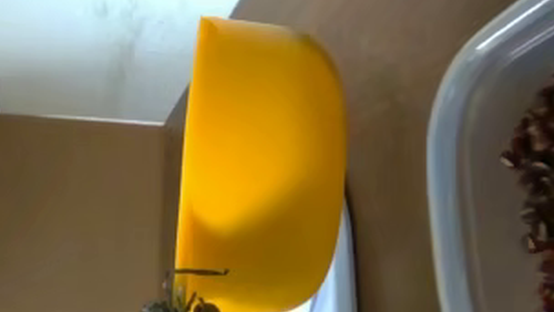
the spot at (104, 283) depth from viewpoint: 1188 millimeters.
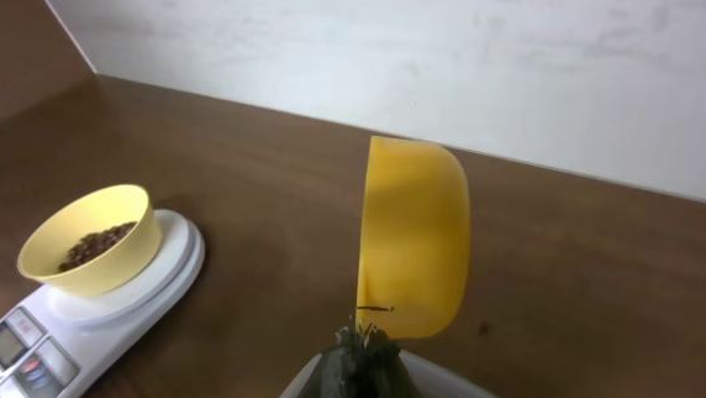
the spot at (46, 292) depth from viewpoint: 421 millimeters.
